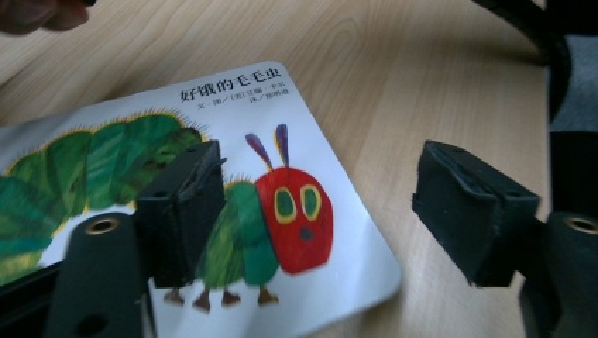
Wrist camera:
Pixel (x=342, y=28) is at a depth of 196 millimeters.
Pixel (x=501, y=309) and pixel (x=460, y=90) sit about 110 millimeters from each other.
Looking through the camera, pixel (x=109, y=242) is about 61 millimeters away.
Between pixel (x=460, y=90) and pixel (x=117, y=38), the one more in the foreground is pixel (x=460, y=90).
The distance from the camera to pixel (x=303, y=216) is 128 millimeters.
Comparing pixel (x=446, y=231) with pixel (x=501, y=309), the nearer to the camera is pixel (x=446, y=231).
